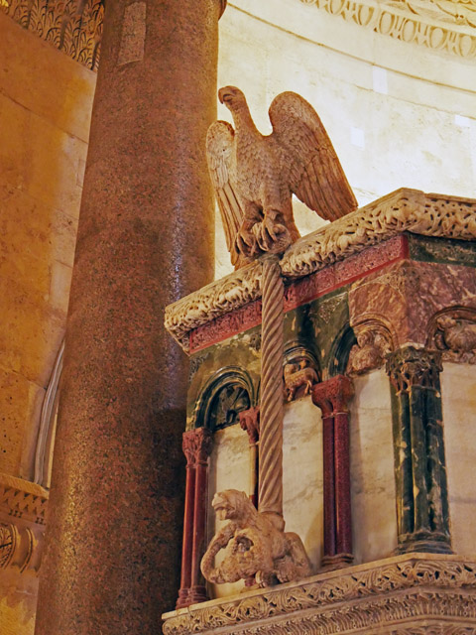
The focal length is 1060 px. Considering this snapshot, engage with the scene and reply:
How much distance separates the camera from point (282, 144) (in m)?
4.53

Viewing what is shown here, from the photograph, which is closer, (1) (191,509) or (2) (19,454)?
(1) (191,509)

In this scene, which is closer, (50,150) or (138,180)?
(138,180)

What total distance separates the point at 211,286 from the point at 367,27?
4.61 metres

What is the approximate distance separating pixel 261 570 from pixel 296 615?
19 cm

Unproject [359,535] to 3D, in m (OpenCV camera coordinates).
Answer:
(0.41, 0.73, 3.56)

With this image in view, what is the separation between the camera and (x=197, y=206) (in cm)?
546

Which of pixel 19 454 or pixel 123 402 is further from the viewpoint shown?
pixel 19 454

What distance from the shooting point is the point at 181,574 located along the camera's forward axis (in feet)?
14.0

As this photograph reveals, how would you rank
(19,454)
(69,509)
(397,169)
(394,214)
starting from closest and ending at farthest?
(394,214) → (69,509) → (19,454) → (397,169)

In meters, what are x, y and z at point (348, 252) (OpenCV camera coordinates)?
(0.41, -0.24, 3.93)

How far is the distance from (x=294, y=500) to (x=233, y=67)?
4426 millimetres

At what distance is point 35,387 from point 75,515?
1.76 m

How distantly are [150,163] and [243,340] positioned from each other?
1462mm

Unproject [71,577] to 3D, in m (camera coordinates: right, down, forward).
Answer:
(-0.71, 1.11, 4.54)

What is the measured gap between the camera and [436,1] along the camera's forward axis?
338 inches

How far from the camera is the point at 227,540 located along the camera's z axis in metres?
3.69

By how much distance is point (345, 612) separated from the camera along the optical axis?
3359 mm

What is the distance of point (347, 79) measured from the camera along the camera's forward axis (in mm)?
8133

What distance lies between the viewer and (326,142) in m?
4.59

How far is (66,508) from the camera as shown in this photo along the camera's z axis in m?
4.72

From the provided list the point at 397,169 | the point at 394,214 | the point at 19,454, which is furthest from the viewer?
the point at 397,169

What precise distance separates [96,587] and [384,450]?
1.55 meters
